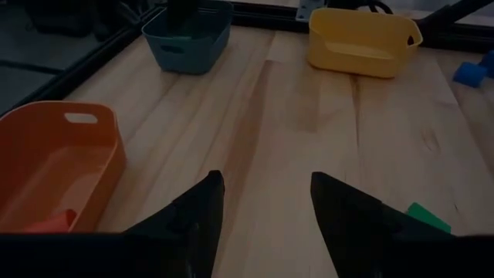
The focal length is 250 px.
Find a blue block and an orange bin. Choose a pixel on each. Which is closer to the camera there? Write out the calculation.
Blue block: pixel (471, 73), depth ≈ 35.8 cm
Orange bin: pixel (62, 159), depth ≈ 25.7 cm
Compare the depths: 25.7 < 35.8
Answer: orange bin
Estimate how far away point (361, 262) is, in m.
0.070
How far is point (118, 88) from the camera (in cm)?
35.0
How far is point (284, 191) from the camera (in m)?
0.240
